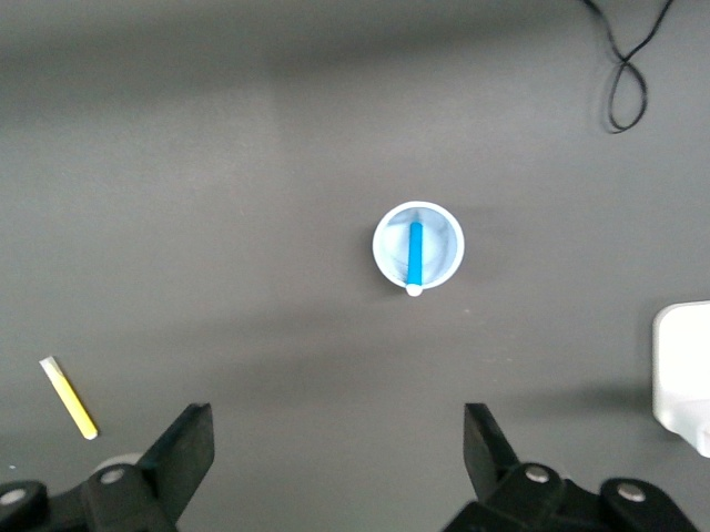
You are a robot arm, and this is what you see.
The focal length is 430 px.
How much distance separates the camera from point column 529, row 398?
56.0 centimeters
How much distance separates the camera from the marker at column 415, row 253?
44.5 centimeters
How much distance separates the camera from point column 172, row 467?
12.1 centimeters
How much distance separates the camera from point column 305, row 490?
61.6 centimeters
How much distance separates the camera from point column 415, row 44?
48.7 centimeters
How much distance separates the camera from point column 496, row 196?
51.3 centimeters
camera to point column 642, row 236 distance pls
50.8 centimeters
